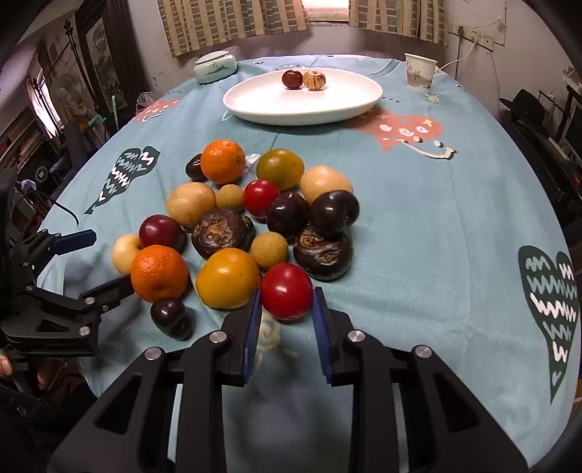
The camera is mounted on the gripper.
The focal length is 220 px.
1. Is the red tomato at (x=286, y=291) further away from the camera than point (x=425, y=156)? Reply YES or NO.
NO
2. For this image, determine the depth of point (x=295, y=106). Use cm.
30.5 cm
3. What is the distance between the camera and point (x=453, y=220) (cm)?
15.7 cm
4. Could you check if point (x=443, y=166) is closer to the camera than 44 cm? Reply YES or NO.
YES
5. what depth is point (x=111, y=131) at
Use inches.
50.6 in
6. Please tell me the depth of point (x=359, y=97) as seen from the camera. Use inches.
11.8 in
